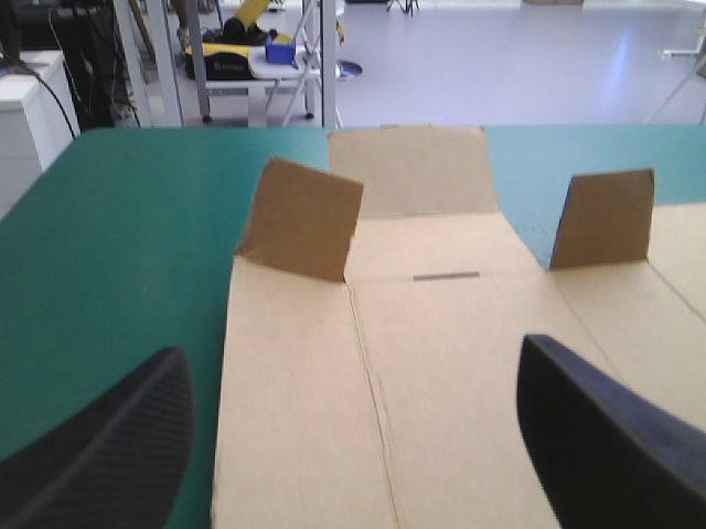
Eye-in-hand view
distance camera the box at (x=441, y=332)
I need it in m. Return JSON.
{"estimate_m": 0.422}
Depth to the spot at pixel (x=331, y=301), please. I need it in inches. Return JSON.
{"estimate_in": 17.7}
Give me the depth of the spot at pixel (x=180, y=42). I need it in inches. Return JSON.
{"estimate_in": 118.0}
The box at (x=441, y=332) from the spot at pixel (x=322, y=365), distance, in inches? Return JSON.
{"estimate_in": 3.8}
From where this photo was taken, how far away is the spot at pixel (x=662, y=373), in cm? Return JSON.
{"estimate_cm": 39.0}
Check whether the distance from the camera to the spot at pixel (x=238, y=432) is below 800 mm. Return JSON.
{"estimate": true}
